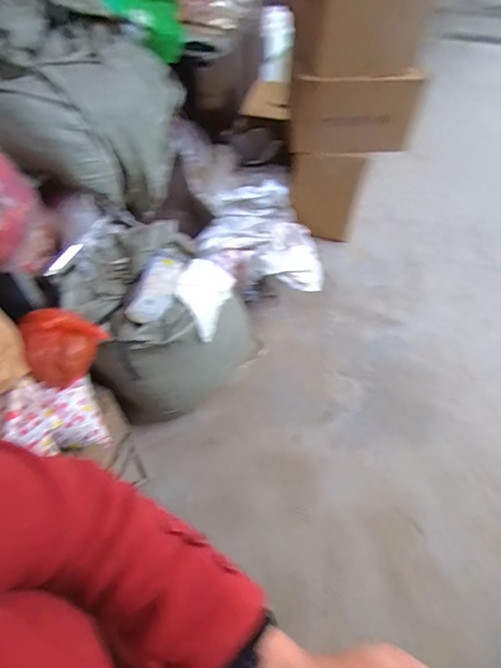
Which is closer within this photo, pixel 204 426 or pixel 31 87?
pixel 31 87

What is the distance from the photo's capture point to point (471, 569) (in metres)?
1.26

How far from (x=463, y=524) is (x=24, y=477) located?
1.45 metres

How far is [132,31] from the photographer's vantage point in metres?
1.24

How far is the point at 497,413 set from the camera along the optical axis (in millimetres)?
1544

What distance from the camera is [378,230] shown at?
6.234 feet

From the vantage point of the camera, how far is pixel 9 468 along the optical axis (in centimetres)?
27.8

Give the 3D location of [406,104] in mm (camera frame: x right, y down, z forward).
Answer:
(560, -822, 1457)

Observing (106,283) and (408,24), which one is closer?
(106,283)

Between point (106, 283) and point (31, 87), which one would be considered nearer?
point (31, 87)

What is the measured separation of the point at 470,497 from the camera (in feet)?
4.55

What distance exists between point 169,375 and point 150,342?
0.15 metres

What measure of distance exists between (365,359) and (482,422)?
18.96 inches

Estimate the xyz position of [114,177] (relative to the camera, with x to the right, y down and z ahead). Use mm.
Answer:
(-366, -420, 1094)

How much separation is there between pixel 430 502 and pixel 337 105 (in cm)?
142.5

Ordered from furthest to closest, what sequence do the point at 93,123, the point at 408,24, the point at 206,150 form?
the point at 206,150, the point at 408,24, the point at 93,123

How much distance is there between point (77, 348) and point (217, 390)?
0.55m

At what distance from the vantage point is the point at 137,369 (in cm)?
117.3

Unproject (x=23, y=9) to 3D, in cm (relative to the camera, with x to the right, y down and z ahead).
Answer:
(-48.9, -69.9, 87.5)

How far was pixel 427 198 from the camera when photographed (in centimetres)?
204.5

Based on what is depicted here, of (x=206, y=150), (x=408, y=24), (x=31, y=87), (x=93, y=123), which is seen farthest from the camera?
(x=206, y=150)

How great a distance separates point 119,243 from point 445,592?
1.36 metres

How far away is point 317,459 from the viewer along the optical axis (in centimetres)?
139.6
